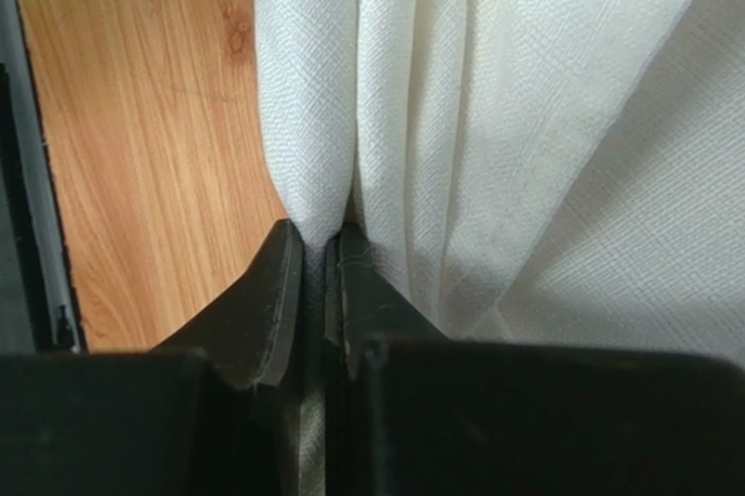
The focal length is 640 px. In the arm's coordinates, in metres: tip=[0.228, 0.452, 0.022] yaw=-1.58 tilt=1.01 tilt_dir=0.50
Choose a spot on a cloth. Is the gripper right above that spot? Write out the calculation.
Cloth: pixel (604, 25)
Going straight down, the gripper lands at: (343, 227)
Error right in the image: about 0.063 m
Error up in the image: about 0.043 m
Image right, in the arm's axes = (cos(yaw), sin(yaw)) = (cos(-1.58), sin(-1.58)) = (-0.009, -1.000)
Image up, in the arm's axes = (-sin(yaw), cos(yaw)) = (1.000, -0.009)
Move = error right * image right + error up * image up = 0.063 * (-0.009, -1.000) + 0.043 * (1.000, -0.009) = (0.042, -0.063) m
New position = tip + move = (0.228, 0.452) + (0.042, -0.063) = (0.270, 0.389) m
Distance to move = sqrt(0.042^2 + (-0.063)^2) = 0.076 m
Lined up (within 0.02 m)? 0.076 >= 0.02, so no
